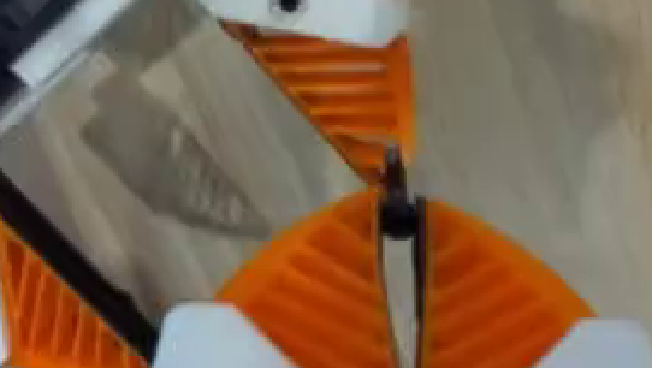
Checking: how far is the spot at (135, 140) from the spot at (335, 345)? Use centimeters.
30.4 centimetres
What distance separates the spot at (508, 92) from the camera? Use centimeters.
41.5 centimetres
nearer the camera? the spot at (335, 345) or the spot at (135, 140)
the spot at (335, 345)
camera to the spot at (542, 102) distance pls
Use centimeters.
41.4 centimetres
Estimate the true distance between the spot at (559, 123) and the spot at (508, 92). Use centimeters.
2.9 centimetres
